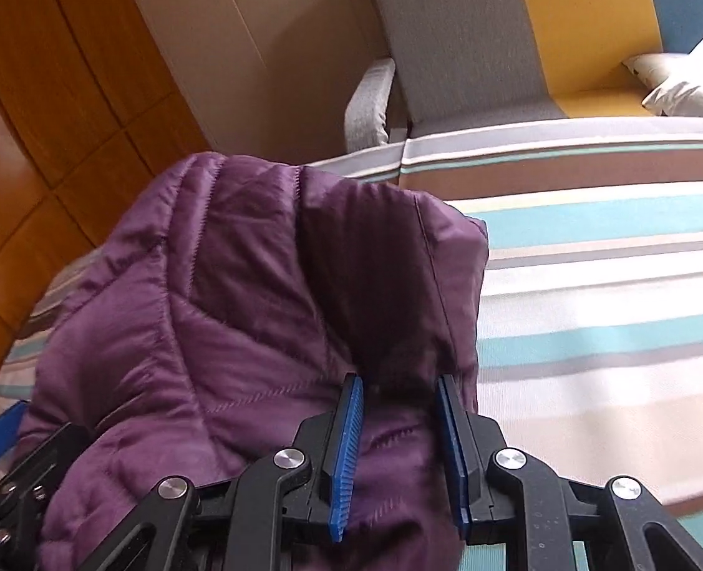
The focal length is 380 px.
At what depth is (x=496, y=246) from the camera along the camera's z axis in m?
0.24

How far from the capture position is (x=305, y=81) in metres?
1.19

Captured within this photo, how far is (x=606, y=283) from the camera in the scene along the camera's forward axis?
188mm

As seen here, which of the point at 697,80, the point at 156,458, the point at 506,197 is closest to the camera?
the point at 156,458

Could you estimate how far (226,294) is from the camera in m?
0.15

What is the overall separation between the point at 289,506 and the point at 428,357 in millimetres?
67

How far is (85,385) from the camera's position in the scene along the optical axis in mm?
148

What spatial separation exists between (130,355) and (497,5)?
903 millimetres

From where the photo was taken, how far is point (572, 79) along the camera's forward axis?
2.233 ft

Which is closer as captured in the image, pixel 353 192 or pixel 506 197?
pixel 353 192

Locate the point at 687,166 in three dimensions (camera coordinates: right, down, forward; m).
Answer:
(0.281, -0.106, 0.223)

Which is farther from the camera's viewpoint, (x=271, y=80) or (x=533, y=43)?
(x=271, y=80)

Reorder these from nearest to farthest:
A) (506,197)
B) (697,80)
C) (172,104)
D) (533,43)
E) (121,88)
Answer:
(506,197)
(697,80)
(533,43)
(121,88)
(172,104)

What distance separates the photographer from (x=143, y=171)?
131.3 centimetres

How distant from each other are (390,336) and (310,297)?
0.114 ft

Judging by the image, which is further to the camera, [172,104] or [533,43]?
[172,104]

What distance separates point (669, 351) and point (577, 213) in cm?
12.8

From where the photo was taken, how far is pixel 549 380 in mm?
163

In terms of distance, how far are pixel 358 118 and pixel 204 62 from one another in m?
0.80

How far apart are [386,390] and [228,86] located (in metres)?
1.44

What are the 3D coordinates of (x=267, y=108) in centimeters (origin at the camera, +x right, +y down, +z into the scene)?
(-32.0, -64.5, 128.9)

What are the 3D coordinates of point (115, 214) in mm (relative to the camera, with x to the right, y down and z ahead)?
(-861, -253, 1192)

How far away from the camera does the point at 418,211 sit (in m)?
0.13
